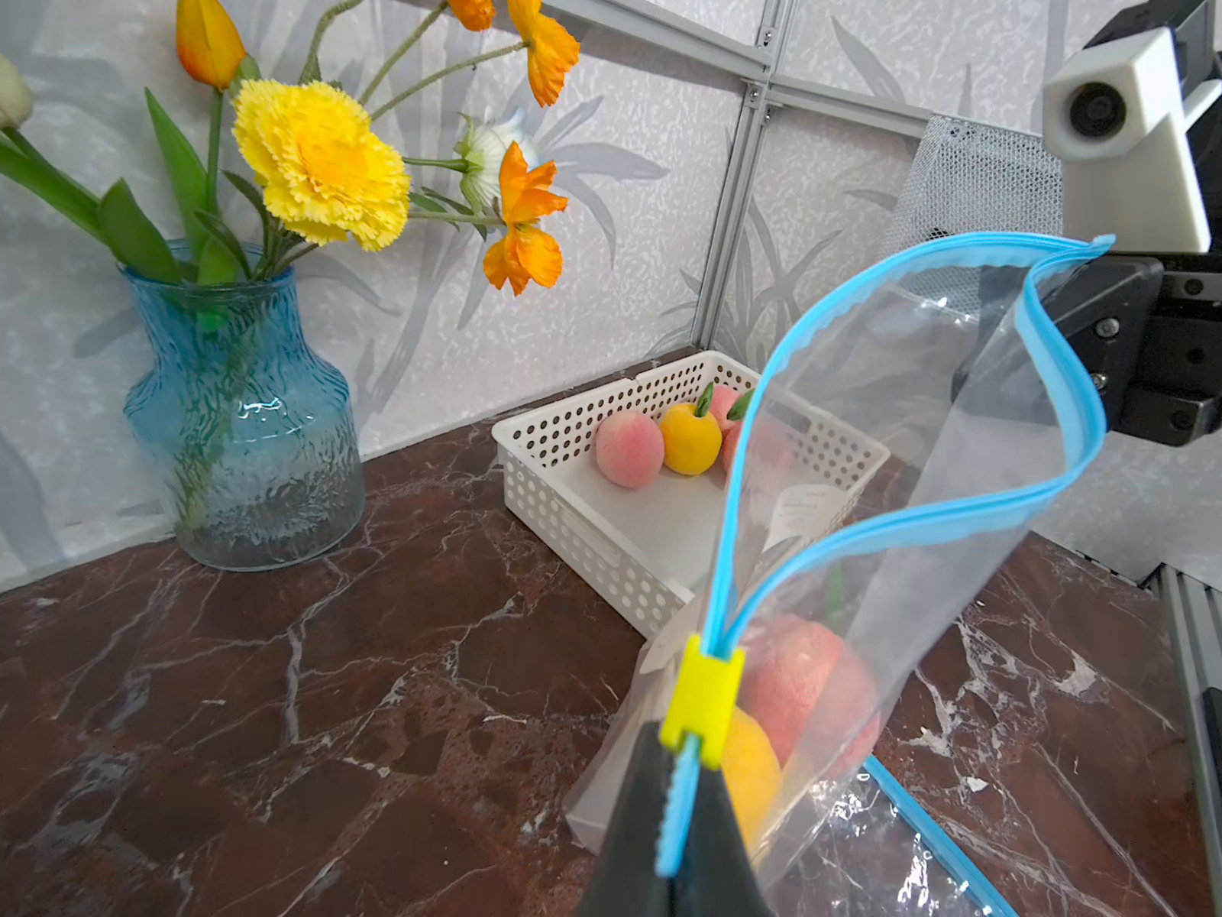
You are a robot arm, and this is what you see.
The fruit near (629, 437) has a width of 73 mm.
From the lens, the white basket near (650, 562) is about 358 mm away.
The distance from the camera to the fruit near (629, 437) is 510 mm.
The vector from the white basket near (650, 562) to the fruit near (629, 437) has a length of 177 mm.
